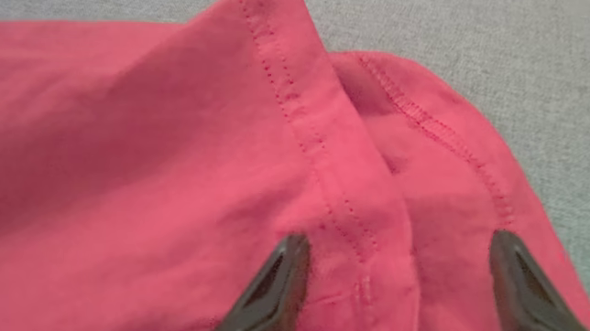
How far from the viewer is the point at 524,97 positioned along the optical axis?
0.158 m

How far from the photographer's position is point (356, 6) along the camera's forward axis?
20.1cm

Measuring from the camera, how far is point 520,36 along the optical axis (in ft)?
0.581

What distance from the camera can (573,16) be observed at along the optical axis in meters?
0.180

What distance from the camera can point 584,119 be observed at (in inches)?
5.81

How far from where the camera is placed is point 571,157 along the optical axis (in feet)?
0.458
